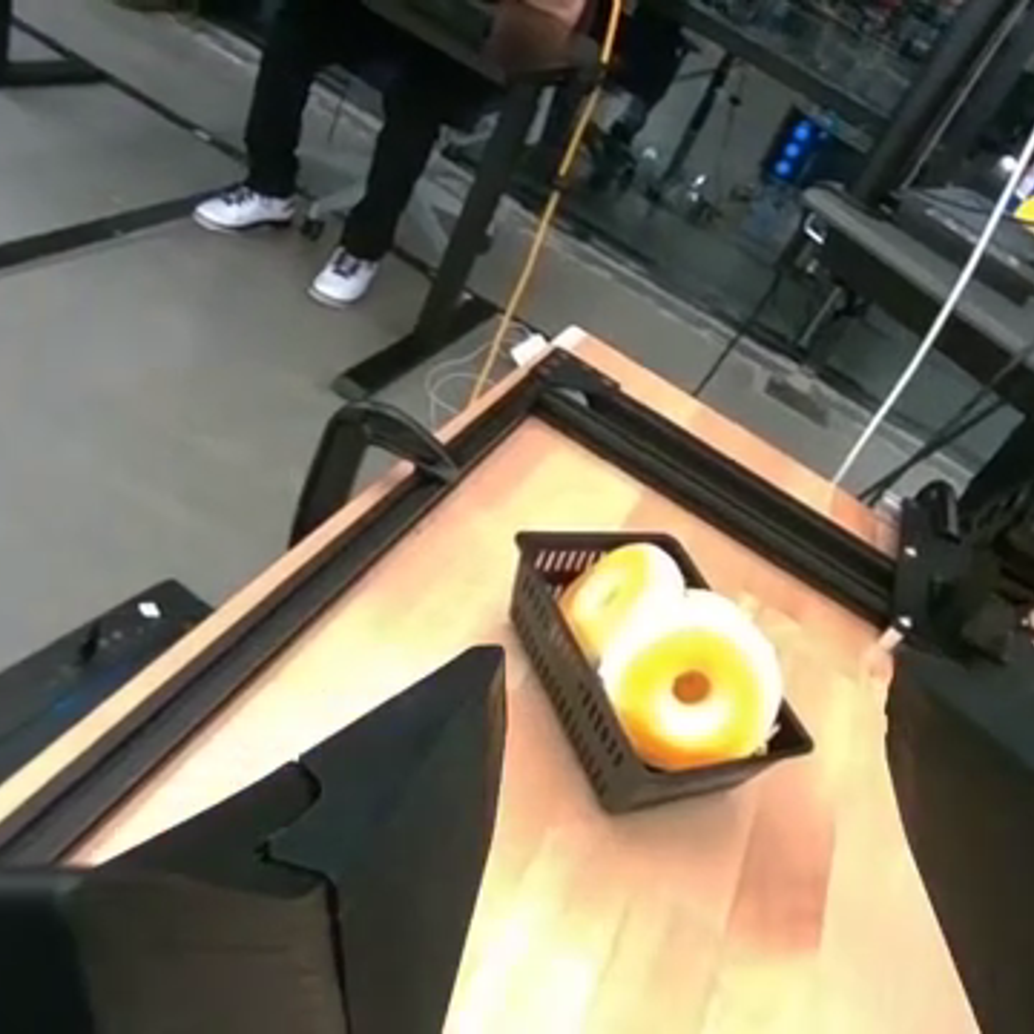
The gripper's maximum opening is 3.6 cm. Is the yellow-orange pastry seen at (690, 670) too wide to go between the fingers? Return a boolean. True
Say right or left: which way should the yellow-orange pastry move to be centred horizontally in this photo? Left.
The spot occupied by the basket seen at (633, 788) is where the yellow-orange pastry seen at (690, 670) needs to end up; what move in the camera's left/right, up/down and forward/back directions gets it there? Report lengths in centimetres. Left by 2.7 cm, then down by 5.3 cm, then back by 1.0 cm.
